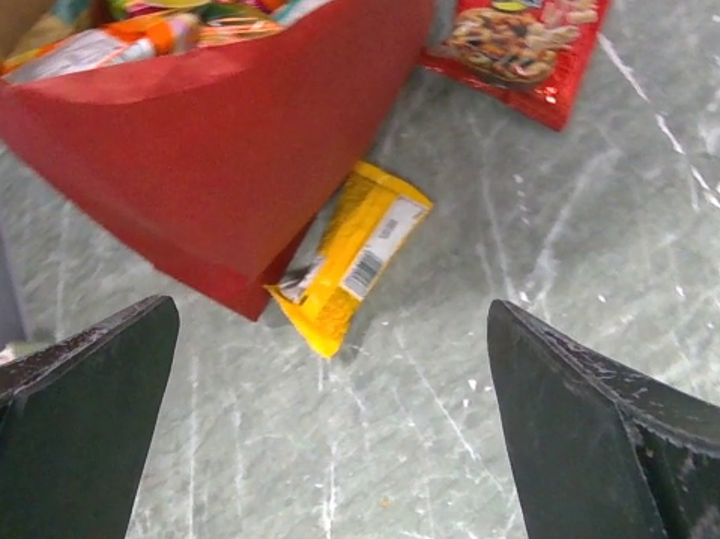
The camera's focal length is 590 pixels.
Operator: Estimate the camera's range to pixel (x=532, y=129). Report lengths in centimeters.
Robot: About 41.4 cm.
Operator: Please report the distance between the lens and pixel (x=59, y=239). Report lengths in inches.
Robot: About 19.6 in.
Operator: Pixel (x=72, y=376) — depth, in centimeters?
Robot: About 10.4 cm.
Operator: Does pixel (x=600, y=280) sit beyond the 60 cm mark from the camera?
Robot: No.
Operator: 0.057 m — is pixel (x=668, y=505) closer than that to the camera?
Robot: No.
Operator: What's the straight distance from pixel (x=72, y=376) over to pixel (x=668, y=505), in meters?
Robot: About 0.095 m.
